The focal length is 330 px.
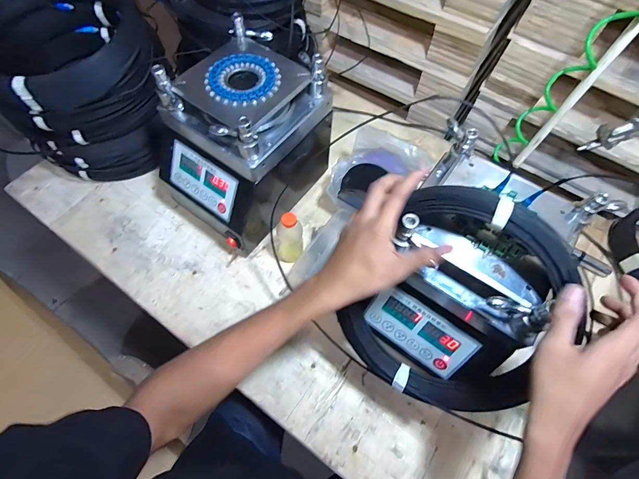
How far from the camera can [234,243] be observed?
63.9cm

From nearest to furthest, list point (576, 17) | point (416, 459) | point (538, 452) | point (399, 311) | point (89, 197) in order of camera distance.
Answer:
1. point (538, 452)
2. point (399, 311)
3. point (416, 459)
4. point (576, 17)
5. point (89, 197)

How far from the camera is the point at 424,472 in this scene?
1.719 ft

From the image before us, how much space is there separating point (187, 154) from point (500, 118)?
2.474 ft

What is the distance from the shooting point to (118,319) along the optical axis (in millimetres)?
1553

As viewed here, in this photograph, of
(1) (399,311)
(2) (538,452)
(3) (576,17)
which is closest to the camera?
(2) (538,452)

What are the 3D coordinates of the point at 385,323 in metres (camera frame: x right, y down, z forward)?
(0.101, 0.128, 0.501)

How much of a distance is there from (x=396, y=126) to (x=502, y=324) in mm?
613

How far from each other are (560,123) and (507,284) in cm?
63.5

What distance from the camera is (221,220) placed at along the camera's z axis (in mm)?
601

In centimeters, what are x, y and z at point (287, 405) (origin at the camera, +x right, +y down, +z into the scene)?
(-5.5, 28.6, 56.4)

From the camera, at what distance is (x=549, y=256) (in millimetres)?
344

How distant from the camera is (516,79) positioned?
0.743 meters

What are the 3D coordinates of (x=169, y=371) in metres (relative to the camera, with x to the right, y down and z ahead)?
(-0.167, 0.147, 0.364)

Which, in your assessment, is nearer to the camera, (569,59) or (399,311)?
(399,311)

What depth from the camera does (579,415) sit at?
0.291 metres

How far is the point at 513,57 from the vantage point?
28.11 inches

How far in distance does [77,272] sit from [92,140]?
1.073 m

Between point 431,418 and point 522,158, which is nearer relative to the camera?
point 431,418

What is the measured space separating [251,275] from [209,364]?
12.23 inches

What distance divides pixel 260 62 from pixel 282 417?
0.597 m

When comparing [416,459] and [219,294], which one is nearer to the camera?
[416,459]

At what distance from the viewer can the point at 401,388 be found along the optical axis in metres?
0.458
